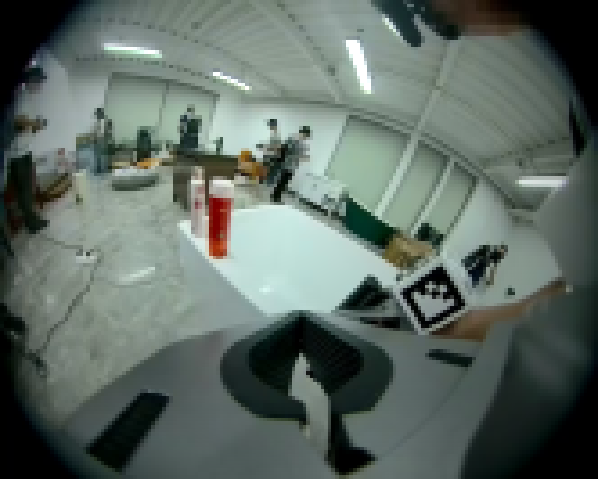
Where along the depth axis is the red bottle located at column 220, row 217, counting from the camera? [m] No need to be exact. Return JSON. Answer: {"estimate_m": 0.31}
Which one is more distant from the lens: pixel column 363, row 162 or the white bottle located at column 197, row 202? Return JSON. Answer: {"estimate": "pixel column 363, row 162"}
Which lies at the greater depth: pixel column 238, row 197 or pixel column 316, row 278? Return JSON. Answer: {"estimate": "pixel column 238, row 197"}
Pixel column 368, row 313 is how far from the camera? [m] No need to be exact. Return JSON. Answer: {"estimate_m": 0.17}
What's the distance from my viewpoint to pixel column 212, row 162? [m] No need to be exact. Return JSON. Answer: {"estimate_m": 1.15}
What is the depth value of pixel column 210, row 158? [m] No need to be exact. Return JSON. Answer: {"estimate_m": 1.11}
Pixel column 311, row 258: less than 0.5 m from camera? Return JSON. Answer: {"estimate": false}
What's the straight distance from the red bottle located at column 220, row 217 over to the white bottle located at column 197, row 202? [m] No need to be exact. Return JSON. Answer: {"estimate_m": 0.13}
